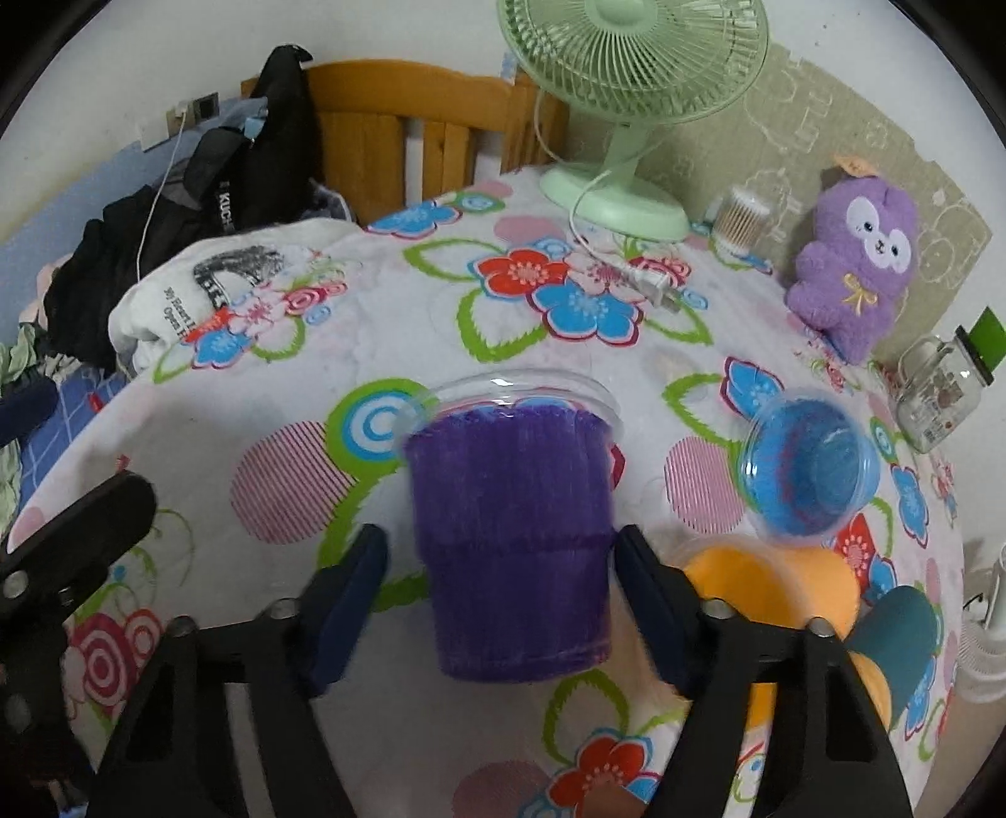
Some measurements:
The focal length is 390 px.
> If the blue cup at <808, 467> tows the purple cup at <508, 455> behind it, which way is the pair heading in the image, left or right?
right
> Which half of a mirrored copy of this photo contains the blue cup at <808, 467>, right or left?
left
